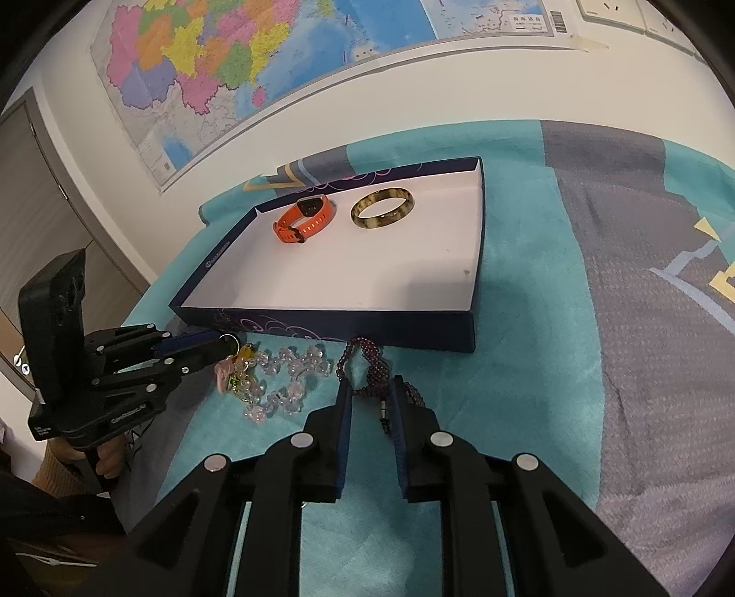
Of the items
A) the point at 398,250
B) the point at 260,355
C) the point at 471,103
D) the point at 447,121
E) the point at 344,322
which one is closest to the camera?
the point at 344,322

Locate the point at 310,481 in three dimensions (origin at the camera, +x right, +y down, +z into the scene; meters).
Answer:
(-0.016, 0.044, 0.066)

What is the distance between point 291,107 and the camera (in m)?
0.322

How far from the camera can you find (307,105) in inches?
12.37

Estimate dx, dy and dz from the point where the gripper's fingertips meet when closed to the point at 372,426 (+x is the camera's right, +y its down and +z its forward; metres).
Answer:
(0.001, 0.017, 0.002)

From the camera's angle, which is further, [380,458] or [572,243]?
[572,243]

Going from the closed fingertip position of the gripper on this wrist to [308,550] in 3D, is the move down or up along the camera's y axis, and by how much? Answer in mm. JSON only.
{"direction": "down", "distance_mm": 73}

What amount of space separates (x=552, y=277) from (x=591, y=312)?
3.4 cm

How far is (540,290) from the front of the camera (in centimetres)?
14.3

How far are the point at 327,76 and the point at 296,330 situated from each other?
34.0cm

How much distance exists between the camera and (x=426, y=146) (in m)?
0.295

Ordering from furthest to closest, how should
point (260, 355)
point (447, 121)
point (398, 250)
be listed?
point (447, 121)
point (398, 250)
point (260, 355)

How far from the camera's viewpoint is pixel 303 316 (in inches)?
6.34

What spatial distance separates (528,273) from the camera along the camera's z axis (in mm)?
154

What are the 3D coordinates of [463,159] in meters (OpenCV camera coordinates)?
(0.087, -0.146, 0.221)

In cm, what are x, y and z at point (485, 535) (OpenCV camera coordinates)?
(2.5, 4.6, 4.2)

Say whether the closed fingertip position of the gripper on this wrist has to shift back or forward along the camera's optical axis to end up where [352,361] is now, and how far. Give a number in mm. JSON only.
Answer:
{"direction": "forward", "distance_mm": 29}

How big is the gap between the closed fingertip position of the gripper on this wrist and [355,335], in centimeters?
4.0

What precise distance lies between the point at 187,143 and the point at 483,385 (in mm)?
676

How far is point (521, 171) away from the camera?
0.743 ft

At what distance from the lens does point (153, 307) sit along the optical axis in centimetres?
36.8

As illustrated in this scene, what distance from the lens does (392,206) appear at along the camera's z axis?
0.858 ft

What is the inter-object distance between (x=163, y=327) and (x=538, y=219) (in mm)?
429

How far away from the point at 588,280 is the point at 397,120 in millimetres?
300

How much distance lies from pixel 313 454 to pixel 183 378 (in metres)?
0.211

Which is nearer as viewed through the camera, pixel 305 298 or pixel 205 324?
pixel 305 298
